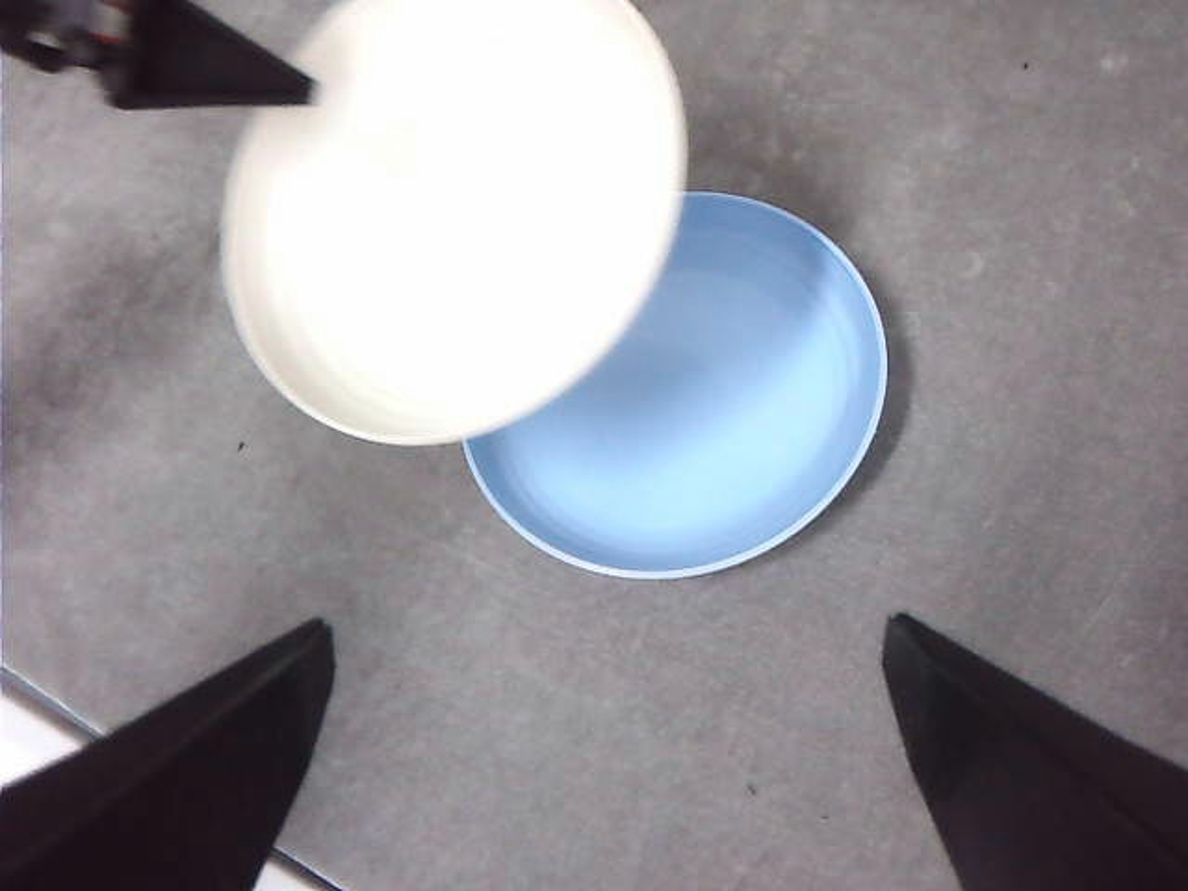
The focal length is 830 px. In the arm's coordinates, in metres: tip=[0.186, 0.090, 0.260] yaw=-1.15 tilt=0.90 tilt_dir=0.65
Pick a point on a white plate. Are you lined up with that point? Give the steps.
White plate: pixel (455, 206)
Spot straight below the gripper: (775, 805)
Error right in the picture ≈ -0.096 m
Error up in the picture ≈ 0.213 m
Picture right, in the arm's axes = (cos(yaw), sin(yaw)) = (cos(-1.15), sin(-1.15)) = (0.408, -0.913)
Picture up, in the arm's axes = (-sin(yaw), cos(yaw)) = (0.913, 0.408)
Move = error right * picture right + error up * picture up = -0.096 * (0.408, -0.913) + 0.213 * (0.913, 0.408) = (0.155, 0.175) m
Target = tip + move = (0.186, 0.090) + (0.155, 0.175) = (0.341, 0.265) m
Distance to move = sqrt(0.155^2 + 0.175^2) = 0.234 m
Lined up (within 0.02 m)? 0.234 >= 0.02, so no
